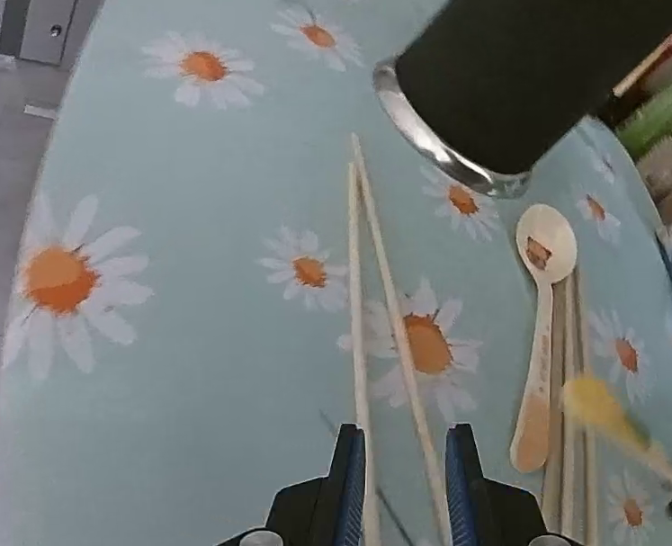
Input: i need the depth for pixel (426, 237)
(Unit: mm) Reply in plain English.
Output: From the viewpoint of this photo, pixel (426, 237) is 254 mm away.
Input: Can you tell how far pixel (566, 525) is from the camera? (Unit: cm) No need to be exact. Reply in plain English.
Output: The z-distance from the camera to pixel (566, 525) is 19 cm.
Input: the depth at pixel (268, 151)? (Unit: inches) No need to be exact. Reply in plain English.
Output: From where the picture was taken, pixel (268, 151) is about 9 in away.
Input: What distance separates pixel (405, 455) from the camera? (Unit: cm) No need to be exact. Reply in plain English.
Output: Looking through the camera, pixel (405, 455) is about 18 cm away.
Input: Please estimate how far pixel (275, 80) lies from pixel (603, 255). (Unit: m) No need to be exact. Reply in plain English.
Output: From pixel (275, 80) to pixel (603, 255) it is 0.24 m.
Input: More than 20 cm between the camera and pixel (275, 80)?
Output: Yes.
